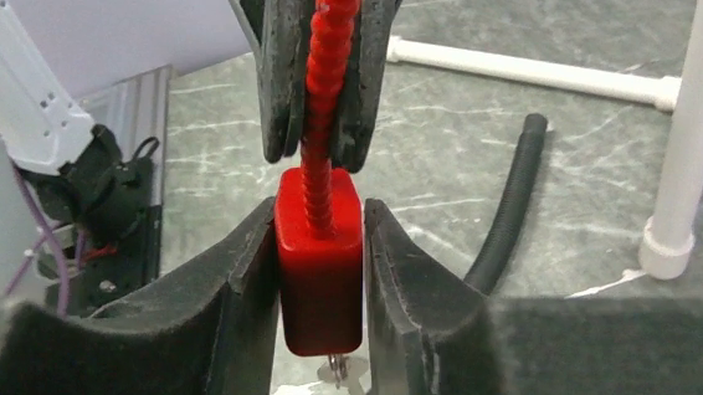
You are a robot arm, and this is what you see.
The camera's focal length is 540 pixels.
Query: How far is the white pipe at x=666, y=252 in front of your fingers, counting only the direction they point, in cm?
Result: Estimated 11.3 cm.
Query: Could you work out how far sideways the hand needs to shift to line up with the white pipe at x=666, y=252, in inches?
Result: Just about 9.7 in to the right.
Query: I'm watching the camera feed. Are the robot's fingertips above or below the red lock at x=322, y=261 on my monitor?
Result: The robot's fingertips appear above the red lock at x=322, y=261 in the picture.
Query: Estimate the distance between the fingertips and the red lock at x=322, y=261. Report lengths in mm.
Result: I estimate 41 mm.
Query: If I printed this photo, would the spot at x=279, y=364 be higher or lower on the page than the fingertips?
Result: In the photo, the spot at x=279, y=364 appears lower than the fingertips.
